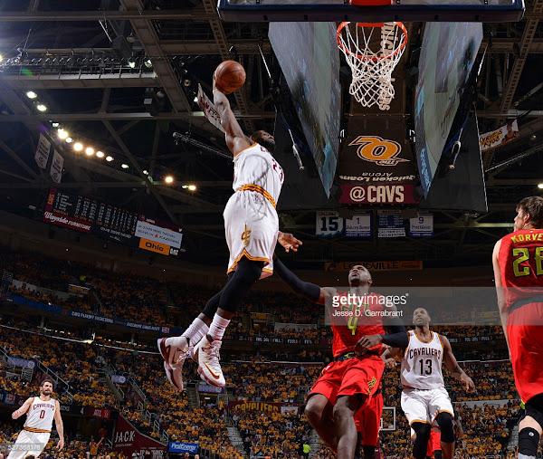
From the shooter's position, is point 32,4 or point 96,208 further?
point 96,208

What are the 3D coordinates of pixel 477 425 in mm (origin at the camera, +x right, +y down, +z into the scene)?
(9119, 8698, 24188)

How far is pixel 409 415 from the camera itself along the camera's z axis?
6871 millimetres

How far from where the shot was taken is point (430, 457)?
23.1ft

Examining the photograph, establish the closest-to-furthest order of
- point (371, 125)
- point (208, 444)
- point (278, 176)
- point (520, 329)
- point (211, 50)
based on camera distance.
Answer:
point (520, 329)
point (278, 176)
point (371, 125)
point (211, 50)
point (208, 444)

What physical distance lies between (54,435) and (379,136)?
624 inches

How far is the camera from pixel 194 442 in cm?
2241

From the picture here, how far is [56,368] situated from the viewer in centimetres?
2422

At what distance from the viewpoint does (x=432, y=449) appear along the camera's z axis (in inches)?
261

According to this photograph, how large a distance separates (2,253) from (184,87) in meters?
16.7

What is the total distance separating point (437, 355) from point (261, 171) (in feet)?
14.0

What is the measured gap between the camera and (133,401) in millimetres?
25078

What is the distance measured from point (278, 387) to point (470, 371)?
10.4 m

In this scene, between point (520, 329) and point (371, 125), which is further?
point (371, 125)

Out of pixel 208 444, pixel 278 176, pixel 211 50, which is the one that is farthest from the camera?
pixel 208 444

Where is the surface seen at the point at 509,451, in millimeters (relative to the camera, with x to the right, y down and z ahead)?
(9774, 9122, 22469)

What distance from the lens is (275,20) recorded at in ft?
14.4

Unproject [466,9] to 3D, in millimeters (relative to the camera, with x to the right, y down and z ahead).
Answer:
(1501, -1693, 4203)

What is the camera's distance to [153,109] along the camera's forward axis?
18.0 meters

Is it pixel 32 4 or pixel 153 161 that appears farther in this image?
pixel 153 161

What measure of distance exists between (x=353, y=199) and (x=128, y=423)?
1491 cm

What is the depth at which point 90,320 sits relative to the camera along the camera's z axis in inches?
1138

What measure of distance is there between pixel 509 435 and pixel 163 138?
19802 mm
